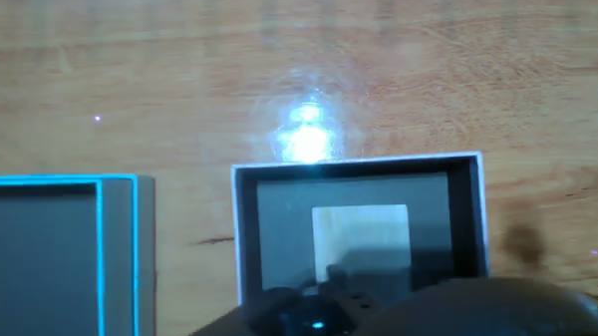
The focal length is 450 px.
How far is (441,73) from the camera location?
0.38 metres

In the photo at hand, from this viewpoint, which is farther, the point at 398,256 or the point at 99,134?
the point at 99,134

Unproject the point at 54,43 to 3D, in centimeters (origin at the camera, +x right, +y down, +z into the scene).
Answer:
(-21.2, -10.8, 39.3)

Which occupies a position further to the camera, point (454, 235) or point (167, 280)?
point (167, 280)

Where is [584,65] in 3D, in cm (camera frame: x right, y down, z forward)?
(23.7, -8.5, 37.5)

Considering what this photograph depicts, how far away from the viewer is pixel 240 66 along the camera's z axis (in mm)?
386

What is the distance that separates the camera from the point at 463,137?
0.38m

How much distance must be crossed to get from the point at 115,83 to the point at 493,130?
0.32m

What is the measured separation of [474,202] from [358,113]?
125 mm

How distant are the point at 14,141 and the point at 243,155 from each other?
19.7 centimetres

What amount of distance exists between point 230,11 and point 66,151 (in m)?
0.18

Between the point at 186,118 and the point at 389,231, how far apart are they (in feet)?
0.64

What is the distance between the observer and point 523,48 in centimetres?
37.8

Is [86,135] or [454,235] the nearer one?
[454,235]

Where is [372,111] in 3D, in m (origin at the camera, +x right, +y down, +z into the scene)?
(0.062, -0.048, 0.379)

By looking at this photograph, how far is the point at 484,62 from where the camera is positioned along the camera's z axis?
1.243ft

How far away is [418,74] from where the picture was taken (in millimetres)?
380

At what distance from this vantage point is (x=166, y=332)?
0.37m

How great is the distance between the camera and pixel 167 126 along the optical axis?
15.12 inches

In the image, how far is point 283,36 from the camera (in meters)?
0.39

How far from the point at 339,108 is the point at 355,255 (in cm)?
12.3
